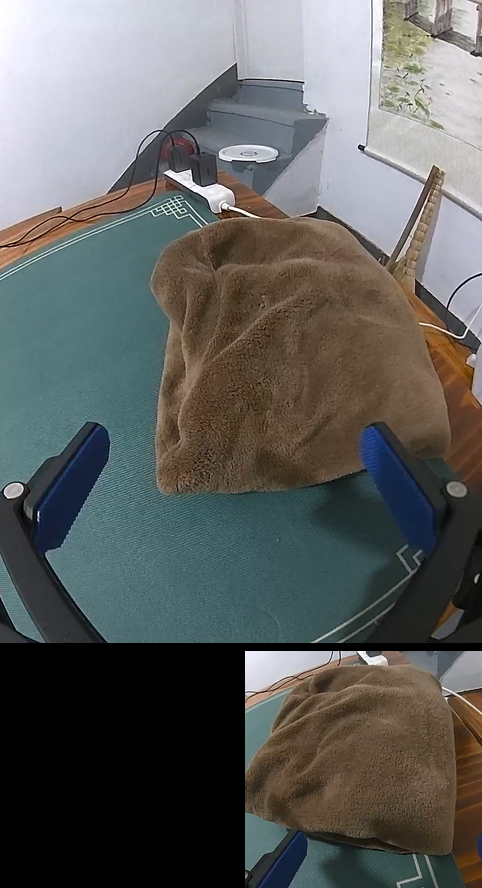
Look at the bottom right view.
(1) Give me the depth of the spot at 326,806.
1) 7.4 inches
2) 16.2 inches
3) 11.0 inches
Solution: 1) 7.4 inches
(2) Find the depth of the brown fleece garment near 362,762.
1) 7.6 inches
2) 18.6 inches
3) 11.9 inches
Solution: 1) 7.6 inches
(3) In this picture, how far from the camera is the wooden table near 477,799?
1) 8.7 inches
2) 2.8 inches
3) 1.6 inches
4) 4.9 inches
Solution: 1) 8.7 inches
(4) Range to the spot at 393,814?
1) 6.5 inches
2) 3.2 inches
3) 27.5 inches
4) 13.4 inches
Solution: 1) 6.5 inches
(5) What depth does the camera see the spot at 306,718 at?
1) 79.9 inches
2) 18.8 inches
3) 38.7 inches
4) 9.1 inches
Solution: 4) 9.1 inches
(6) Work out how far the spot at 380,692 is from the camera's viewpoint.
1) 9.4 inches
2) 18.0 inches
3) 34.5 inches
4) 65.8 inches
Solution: 1) 9.4 inches
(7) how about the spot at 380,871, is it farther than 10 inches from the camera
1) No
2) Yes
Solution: 1) No
